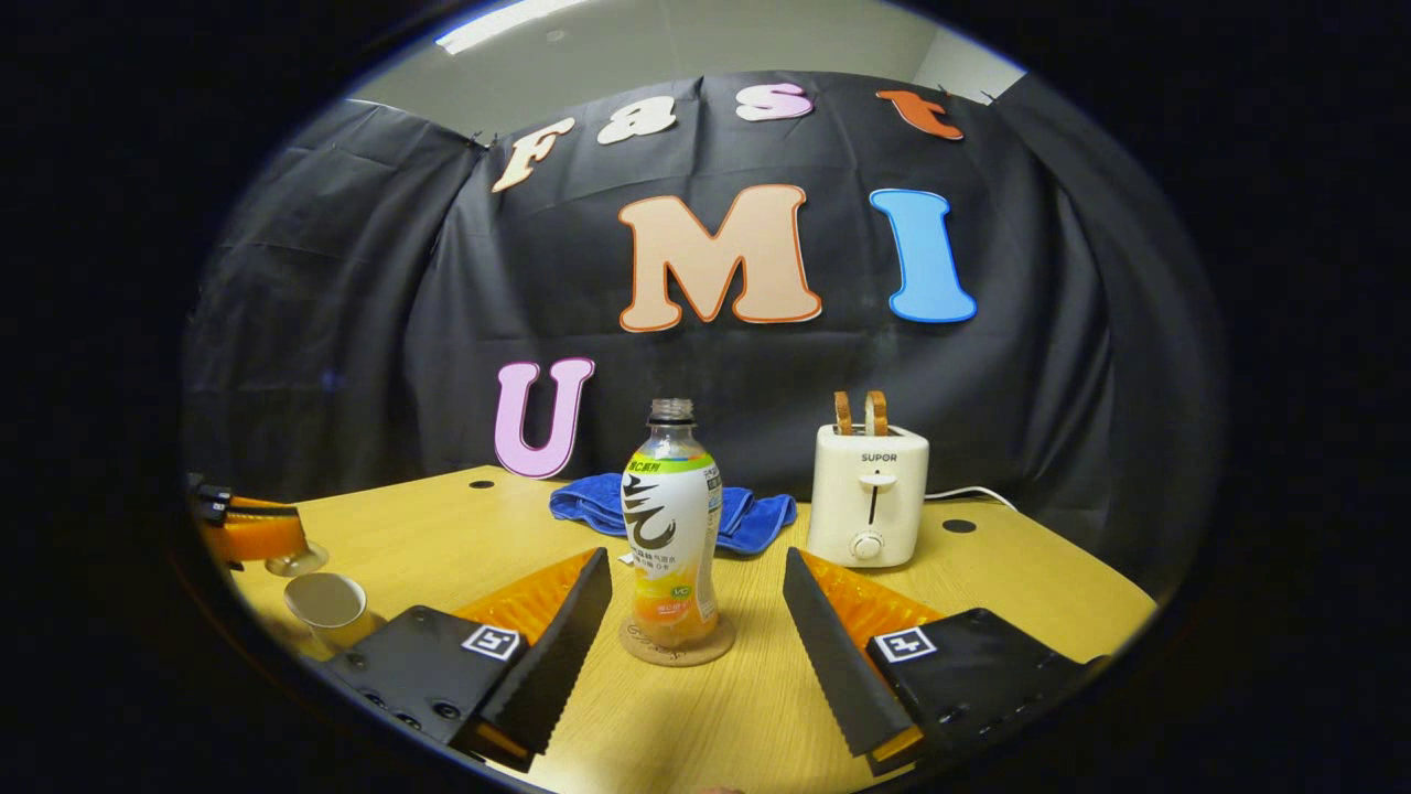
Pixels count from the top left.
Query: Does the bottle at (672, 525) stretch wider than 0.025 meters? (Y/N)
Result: Y
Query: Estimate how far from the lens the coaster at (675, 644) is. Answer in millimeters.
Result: 204 millimeters
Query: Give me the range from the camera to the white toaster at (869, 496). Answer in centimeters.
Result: 32.7 centimeters
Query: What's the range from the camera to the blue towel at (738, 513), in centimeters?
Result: 47.5 centimeters
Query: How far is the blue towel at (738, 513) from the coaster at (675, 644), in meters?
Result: 0.281 meters
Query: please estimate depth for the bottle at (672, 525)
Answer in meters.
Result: 0.193 meters
